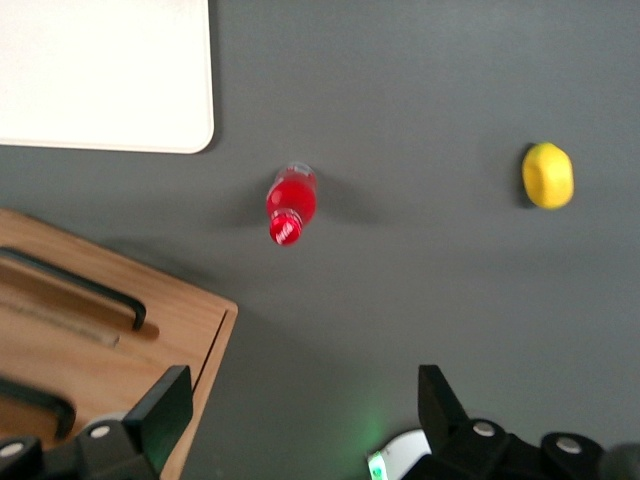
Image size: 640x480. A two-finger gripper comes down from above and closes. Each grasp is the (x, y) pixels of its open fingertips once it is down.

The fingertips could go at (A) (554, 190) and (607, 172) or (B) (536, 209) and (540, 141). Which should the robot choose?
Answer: B

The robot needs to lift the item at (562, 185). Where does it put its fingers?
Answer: [[514, 182], [573, 167]]

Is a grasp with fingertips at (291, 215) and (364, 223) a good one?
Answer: No

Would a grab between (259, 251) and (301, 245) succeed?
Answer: No

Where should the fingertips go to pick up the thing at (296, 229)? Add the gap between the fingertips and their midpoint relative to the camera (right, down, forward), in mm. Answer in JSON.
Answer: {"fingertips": [[260, 215], [313, 223]], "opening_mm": 50, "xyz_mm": [-35, -19, 358]}

